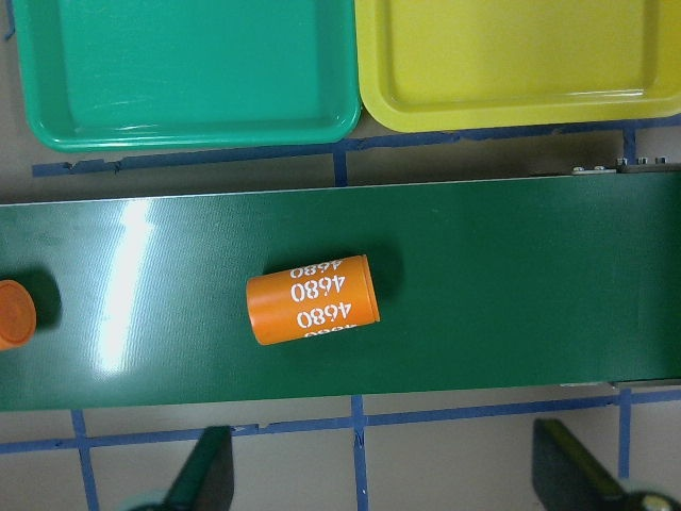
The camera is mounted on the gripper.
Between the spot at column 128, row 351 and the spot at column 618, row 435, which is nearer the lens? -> It looks like the spot at column 128, row 351 is nearer.
